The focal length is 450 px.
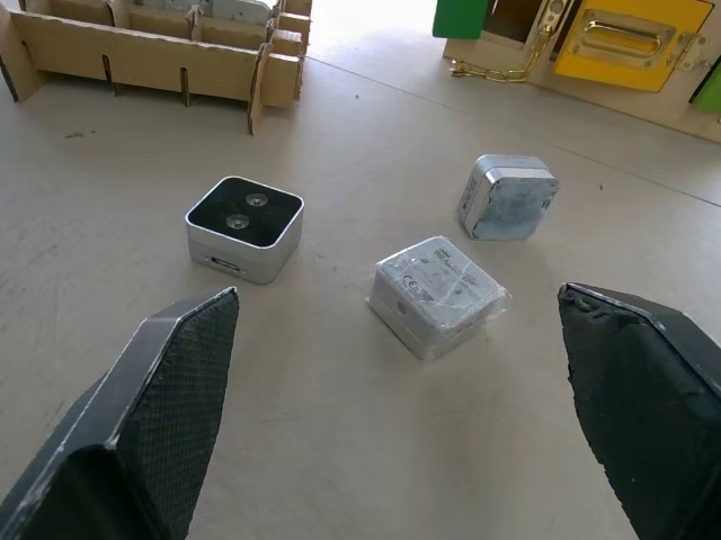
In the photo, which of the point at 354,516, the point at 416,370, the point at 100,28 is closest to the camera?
the point at 354,516

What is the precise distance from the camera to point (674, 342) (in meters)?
0.066

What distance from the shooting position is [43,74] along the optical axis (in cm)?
28.0

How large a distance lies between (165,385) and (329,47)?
0.414 m

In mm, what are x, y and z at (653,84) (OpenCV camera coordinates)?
(287, -181, 424)

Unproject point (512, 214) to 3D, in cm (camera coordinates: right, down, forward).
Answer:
(8.5, -3.1, 24.2)

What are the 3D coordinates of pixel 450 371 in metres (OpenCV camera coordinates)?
(0.037, 0.040, 0.177)

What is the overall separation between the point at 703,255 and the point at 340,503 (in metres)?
0.282

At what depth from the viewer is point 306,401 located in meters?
0.159

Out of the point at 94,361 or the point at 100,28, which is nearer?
the point at 94,361

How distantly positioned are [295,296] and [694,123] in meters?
0.465

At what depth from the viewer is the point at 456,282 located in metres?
0.190

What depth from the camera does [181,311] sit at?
79 mm

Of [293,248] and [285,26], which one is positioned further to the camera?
[285,26]

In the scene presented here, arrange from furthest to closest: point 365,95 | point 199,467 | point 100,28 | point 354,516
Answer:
point 365,95 → point 100,28 → point 354,516 → point 199,467

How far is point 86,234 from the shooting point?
19.6 cm

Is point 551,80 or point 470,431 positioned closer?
point 470,431

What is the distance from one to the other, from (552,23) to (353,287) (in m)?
0.367

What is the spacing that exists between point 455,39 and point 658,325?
1.442 feet

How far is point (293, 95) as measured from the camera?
0.980 ft

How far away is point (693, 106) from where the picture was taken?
1.409ft

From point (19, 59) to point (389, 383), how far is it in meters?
0.284

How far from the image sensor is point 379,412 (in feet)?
0.529
